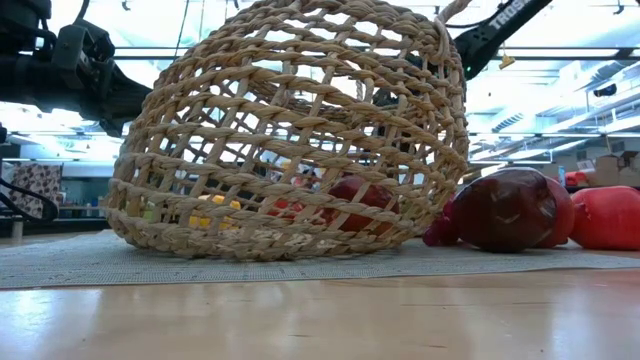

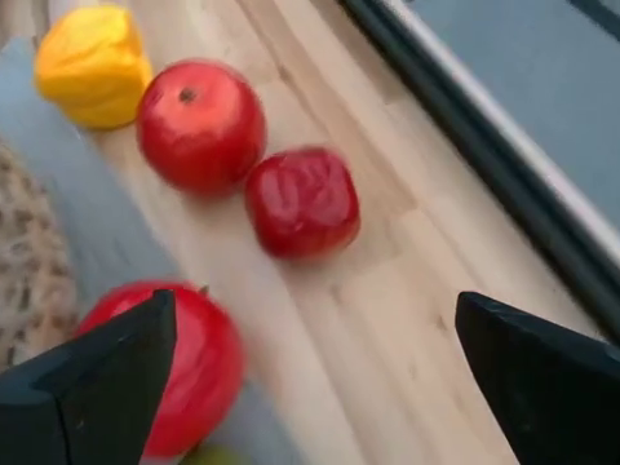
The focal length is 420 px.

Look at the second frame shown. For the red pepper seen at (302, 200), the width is 56 mm.
